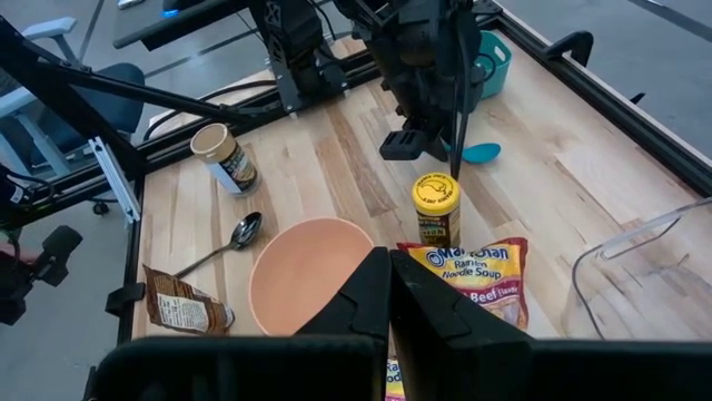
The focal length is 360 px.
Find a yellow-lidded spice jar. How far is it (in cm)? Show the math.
Pixel: (436, 188)
Edges: (416, 209), (458, 209)
Span in the image = 458 - 416 = 42 px
True span ≈ 4.4 cm
Distance = focal length × true span / span in the image = 360 × 4.4 / 42 = 37.7 cm
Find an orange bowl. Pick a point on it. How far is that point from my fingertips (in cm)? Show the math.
Where the fingertips would meet: at (390, 263), depth ≈ 10.9 cm
Orange bowl: at (309, 260), depth ≈ 45.5 cm
Ahead = object depth - fingertip depth = 45.5 - 10.9 = 34.6 cm
Right of the fingertips ≈ -6.8 cm
Down from the fingertips ≈ 5.4 cm
Total distance = √(ahead² + right² + down²) = √(34.6² + (-6.8)² + 5.4²) = 35.7 cm
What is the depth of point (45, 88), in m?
0.517
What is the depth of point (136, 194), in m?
0.653
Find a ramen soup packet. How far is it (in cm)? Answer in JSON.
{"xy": [483, 272], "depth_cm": 36.1}
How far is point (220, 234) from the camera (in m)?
0.553
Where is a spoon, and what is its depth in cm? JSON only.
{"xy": [246, 230], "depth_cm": 51.8}
